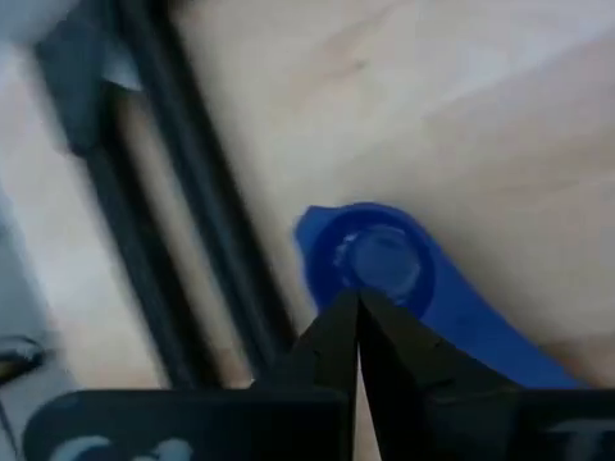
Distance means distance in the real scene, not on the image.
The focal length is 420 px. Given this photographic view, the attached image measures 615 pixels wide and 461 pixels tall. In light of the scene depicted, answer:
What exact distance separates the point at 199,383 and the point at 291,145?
12.9cm

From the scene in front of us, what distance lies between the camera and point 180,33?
204mm

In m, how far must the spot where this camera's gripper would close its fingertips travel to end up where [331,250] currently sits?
0.06

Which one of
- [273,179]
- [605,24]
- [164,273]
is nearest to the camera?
[605,24]

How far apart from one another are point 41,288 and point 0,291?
5.845ft

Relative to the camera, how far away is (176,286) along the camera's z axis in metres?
0.22

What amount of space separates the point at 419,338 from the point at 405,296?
0.09m

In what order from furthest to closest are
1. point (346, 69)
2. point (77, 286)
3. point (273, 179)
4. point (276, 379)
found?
point (77, 286), point (273, 179), point (346, 69), point (276, 379)

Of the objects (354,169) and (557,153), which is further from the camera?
(354,169)

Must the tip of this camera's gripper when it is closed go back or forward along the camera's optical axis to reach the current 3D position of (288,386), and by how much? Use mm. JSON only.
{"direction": "back", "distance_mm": 51}

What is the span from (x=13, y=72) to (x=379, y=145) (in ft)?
0.77

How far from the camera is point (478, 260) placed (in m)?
0.16

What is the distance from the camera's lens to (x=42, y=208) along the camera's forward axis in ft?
0.87

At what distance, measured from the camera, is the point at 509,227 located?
155mm

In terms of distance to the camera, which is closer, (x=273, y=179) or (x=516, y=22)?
(x=516, y=22)

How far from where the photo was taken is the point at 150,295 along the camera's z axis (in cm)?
21.7

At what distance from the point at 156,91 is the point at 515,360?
188mm

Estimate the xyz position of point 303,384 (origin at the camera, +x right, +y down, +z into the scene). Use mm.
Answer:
(-1, 22, 59)

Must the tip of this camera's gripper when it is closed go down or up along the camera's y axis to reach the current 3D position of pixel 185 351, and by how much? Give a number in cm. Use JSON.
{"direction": "down", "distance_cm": 4.2}

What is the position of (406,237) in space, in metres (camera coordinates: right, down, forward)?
(0.037, 0.003, 0.156)

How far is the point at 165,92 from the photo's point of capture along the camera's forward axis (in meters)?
0.19

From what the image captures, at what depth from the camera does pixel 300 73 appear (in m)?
0.18

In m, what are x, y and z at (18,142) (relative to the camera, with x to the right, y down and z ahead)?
(-0.182, -0.055, 0.264)

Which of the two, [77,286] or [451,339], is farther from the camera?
[77,286]

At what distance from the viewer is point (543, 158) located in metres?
0.15

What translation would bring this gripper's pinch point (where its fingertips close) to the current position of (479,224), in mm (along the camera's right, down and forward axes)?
(54, -22, 50)
